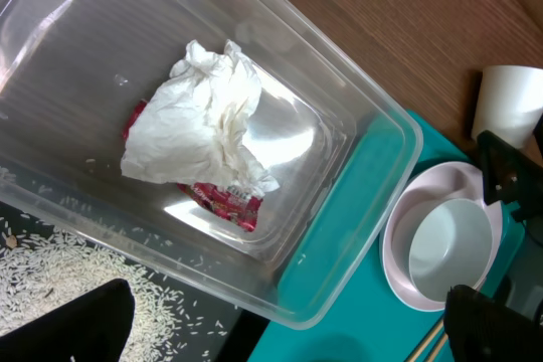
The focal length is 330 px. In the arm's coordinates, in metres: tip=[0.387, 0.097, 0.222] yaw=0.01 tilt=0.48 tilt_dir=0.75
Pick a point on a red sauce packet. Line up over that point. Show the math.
Red sauce packet: pixel (234, 205)
Going straight down, the gripper lands at: (207, 191)
Offset right in the picture ≈ 0.023 m
Offset up in the picture ≈ -0.014 m
Picture right, in the arm's axes = (cos(yaw), sin(yaw)) = (cos(0.01), sin(0.01)) = (1.000, 0.010)
Picture up, in the arm's axes = (-sin(yaw), cos(yaw)) = (-0.010, 1.000)
Move = offset right * picture right + offset up * picture up = 0.023 * (1.000, 0.010) + (-0.014) * (-0.010, 1.000) = (0.023, -0.014) m
New position = tip + move = (0.387, 0.097) + (0.023, -0.014) = (0.410, 0.083) m
Length of the move = sqrt(0.023^2 + (-0.014)^2) = 0.027 m
Already lined up (within 0.02 m)? 0.027 >= 0.02, so no
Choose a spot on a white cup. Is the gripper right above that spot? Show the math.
White cup: pixel (518, 86)
Going straight down, the gripper lands at: (207, 191)
Offset right in the picture ≈ 0.323 m
Offset up in the picture ≈ 0.100 m
Picture right, in the arm's axes = (cos(yaw), sin(yaw)) = (cos(0.01), sin(0.01)) = (1.000, 0.010)
Picture up, in the arm's axes = (-sin(yaw), cos(yaw)) = (-0.010, 1.000)
Move = offset right * picture right + offset up * picture up = 0.323 * (1.000, 0.010) + 0.100 * (-0.010, 1.000) = (0.322, 0.103) m
New position = tip + move = (0.387, 0.097) + (0.322, 0.103) = (0.709, 0.200) m
Length of the move = sqrt(0.322^2 + 0.103^2) = 0.338 m
Lined up (within 0.02 m)? 0.338 >= 0.02, so no
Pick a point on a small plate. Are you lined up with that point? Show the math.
Small plate: pixel (448, 181)
Going straight down, the gripper lands at: (207, 191)
Offset right in the picture ≈ 0.289 m
Offset up in the picture ≈ -0.008 m (measured in the arm's xy plane; from this camera angle, the point appears above the landing spot)
Picture right, in the arm's axes = (cos(yaw), sin(yaw)) = (cos(0.01), sin(0.01)) = (1.000, 0.010)
Picture up, in the arm's axes = (-sin(yaw), cos(yaw)) = (-0.010, 1.000)
Move = offset right * picture right + offset up * picture up = 0.289 * (1.000, 0.010) + (-0.008) * (-0.010, 1.000) = (0.289, -0.005) m
New position = tip + move = (0.387, 0.097) + (0.289, -0.005) = (0.676, 0.092) m
Length of the move = sqrt(0.289^2 + (-0.005)^2) = 0.289 m
Lined up (within 0.02 m)? 0.289 >= 0.02, so no
